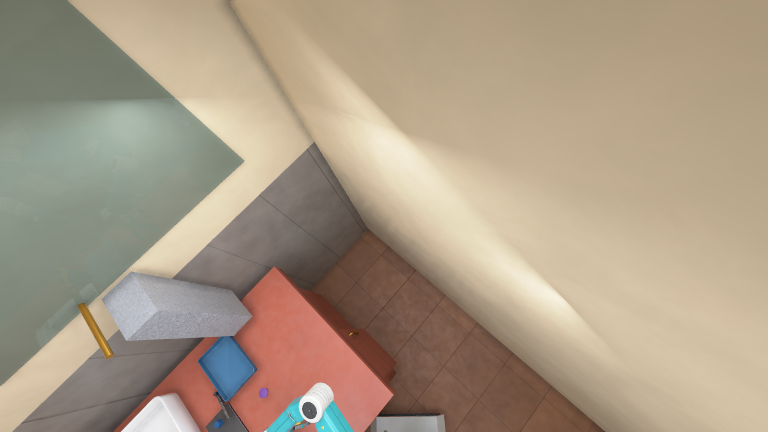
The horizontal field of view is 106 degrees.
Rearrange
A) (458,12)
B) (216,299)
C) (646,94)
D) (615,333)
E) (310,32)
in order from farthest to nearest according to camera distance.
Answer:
(216,299)
(615,333)
(310,32)
(458,12)
(646,94)

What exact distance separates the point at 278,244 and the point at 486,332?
159.5cm

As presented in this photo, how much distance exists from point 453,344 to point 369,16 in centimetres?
219.4

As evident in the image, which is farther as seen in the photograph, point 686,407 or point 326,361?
point 326,361

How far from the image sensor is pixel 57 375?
1.09 m

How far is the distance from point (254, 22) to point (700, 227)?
0.96 meters

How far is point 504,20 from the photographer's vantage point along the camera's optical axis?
0.29m

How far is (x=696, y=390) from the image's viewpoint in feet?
1.96

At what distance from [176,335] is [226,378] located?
464mm

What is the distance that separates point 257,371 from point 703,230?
5.510 ft

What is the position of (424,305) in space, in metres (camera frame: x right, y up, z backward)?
(0.314, -0.695, -2.286)

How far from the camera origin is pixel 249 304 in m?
1.58

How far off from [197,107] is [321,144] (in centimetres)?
51.3

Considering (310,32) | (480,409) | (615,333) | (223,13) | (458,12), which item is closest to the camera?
(458,12)

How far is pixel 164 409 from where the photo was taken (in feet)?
4.74

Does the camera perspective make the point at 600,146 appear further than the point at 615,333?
No

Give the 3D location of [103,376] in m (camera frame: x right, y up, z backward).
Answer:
(-1.215, -0.695, -1.275)

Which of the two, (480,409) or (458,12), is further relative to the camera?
(480,409)

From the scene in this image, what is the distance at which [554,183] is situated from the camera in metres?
0.42

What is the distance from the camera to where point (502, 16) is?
0.952ft

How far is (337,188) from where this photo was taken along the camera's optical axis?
178.1 cm

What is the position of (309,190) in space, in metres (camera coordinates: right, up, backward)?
(-0.399, 0.137, -1.576)

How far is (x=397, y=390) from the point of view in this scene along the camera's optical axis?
210.9 cm
